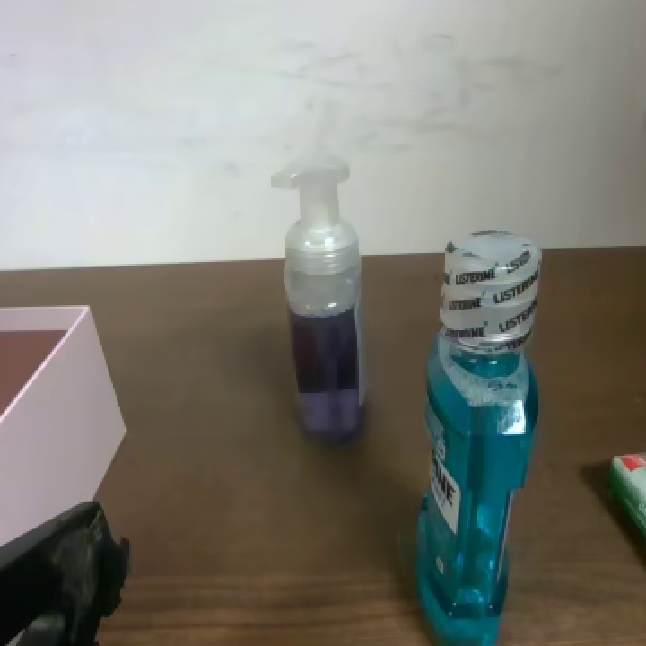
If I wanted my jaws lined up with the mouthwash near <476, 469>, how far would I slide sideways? right 0.029 m
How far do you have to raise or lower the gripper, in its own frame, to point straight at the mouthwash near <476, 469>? down 0.055 m
